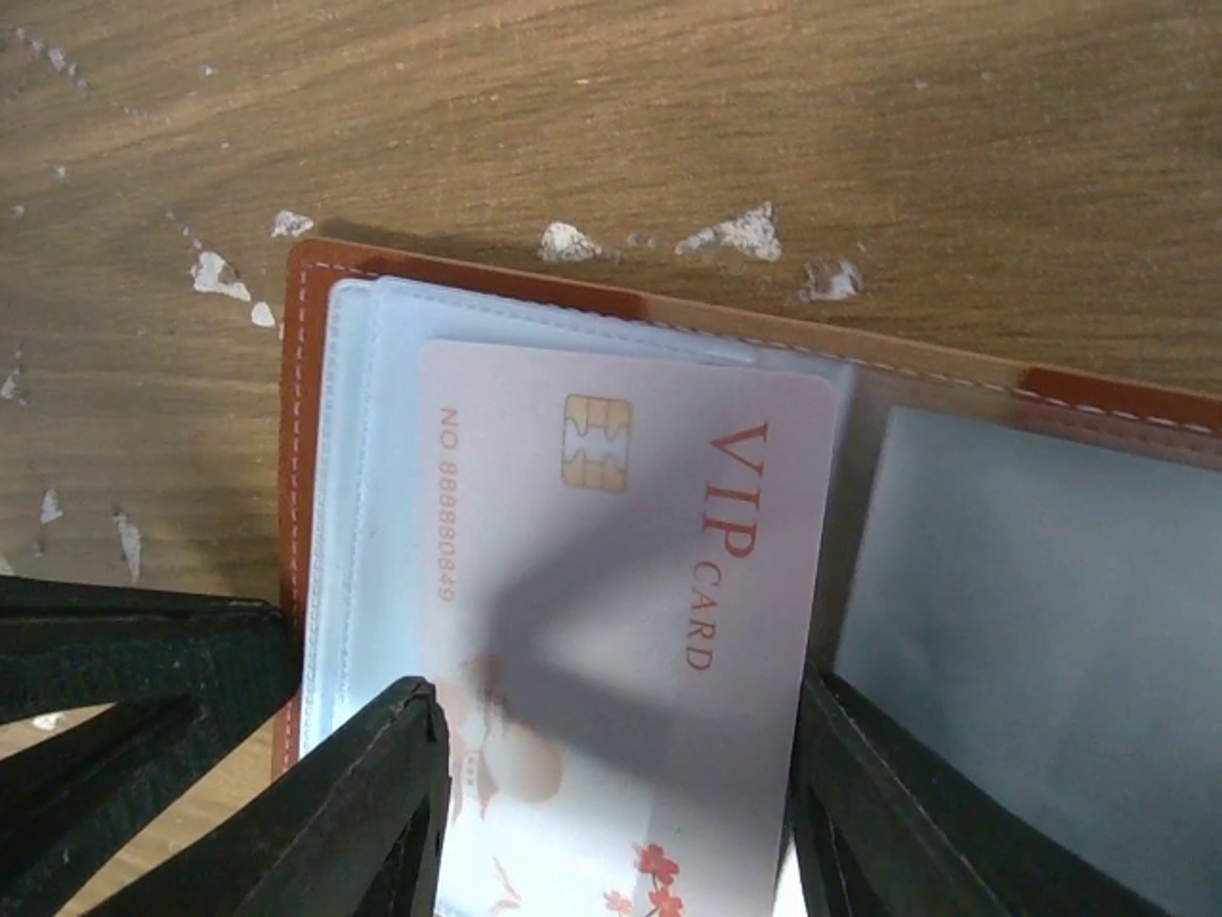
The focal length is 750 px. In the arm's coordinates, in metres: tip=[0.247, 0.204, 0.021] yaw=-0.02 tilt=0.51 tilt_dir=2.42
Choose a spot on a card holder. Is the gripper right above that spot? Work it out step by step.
Card holder: at (1007, 497)
Going straight down, the gripper lands at: (623, 711)
Error right in the image ≈ 0.043 m
Error up in the image ≈ 0.030 m
Image right, in the arm's axes = (cos(yaw), sin(yaw)) = (cos(-0.02), sin(-0.02)) = (1.000, -0.020)
Image up, in the arm's axes = (-sin(yaw), cos(yaw)) = (0.020, 1.000)
Move = error right · image right + error up · image up = 0.043 · (1.000, -0.020) + 0.030 · (0.020, 1.000) = (0.044, 0.029) m
Goal = tip + move = (0.247, 0.204) + (0.044, 0.029) = (0.291, 0.233) m
Length of the move = √(0.044² + 0.029²) = 0.053 m
Lined up (within 0.02 m)? 0.053 ≥ 0.02, so no
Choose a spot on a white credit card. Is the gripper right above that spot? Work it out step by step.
White credit card: at (613, 553)
Going straight down, the gripper lands at: (623, 711)
Error right in the image ≈ -0.001 m
Error up in the image ≈ 0.021 m
Image right, in the arm's axes = (cos(yaw), sin(yaw)) = (cos(-0.02), sin(-0.02)) = (1.000, -0.020)
Image up, in the arm's axes = (-sin(yaw), cos(yaw)) = (0.020, 1.000)
Move = error right · image right + error up · image up = -0.001 · (1.000, -0.020) + 0.021 · (0.020, 1.000) = (-0.001, 0.021) m
Goal = tip + move = (0.247, 0.204) + (-0.001, 0.021) = (0.246, 0.225) m
Length of the move = √((-0.001)² + 0.021²) = 0.021 m
Lined up (within 0.02 m)? 0.021 ≥ 0.02, so no
